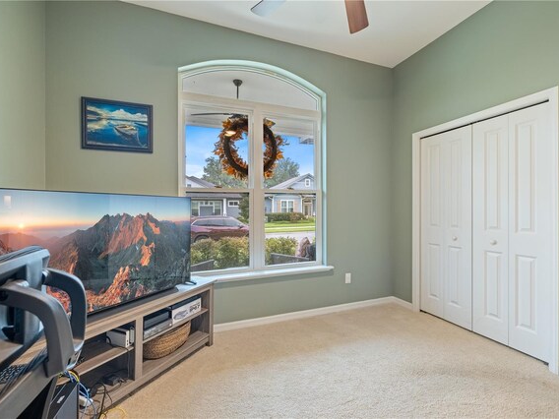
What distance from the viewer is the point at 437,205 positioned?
3.12m

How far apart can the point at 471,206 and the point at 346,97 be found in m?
1.78

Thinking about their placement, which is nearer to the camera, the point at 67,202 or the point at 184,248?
the point at 67,202

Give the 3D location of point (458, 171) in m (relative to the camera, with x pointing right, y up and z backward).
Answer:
(1.79, 0.38, -2.89)

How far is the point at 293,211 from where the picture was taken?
331 cm

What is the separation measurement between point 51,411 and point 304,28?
328 cm

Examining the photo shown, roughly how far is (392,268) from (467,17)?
274 centimetres

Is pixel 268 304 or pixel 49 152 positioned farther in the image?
pixel 268 304

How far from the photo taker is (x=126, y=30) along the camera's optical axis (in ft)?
8.32

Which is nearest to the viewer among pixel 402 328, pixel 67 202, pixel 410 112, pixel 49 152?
pixel 67 202

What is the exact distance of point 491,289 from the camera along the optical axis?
2578mm

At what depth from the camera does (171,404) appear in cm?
176

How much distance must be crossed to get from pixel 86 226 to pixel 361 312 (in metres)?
2.80

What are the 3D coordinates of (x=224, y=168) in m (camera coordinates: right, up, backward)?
(-0.56, 0.42, -3.03)

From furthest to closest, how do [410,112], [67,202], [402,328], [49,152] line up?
[410,112] > [402,328] > [49,152] > [67,202]

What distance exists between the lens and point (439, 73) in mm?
3020

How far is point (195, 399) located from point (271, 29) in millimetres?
3171

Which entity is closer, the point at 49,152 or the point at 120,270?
the point at 120,270

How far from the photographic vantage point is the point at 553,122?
2.08 m

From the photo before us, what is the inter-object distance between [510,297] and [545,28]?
6.96 ft

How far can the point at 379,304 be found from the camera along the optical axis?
3548 mm

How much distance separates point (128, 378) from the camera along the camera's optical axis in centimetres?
186

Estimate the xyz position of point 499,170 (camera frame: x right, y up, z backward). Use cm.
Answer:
(191, 34, -249)
